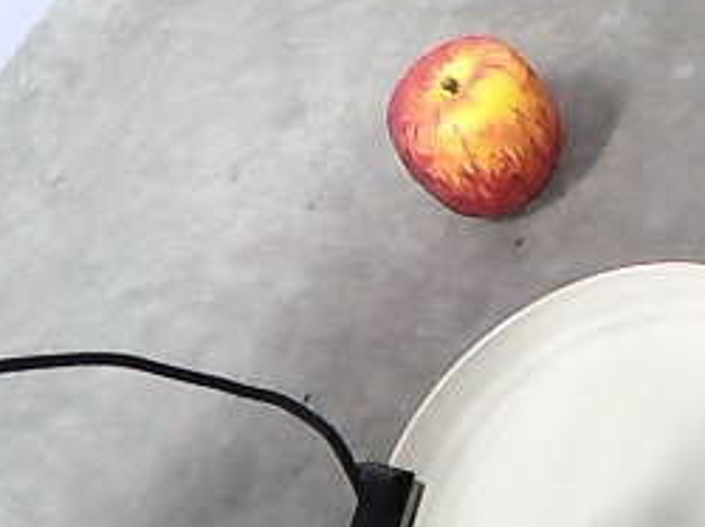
Facing the lens head-on, would the apple be off to your right or left? Format: JSON
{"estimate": "left"}
Suppose a sheet of paper hides the photo's right half. Would most of the apple be hidden? Format: JSON
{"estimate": "yes"}
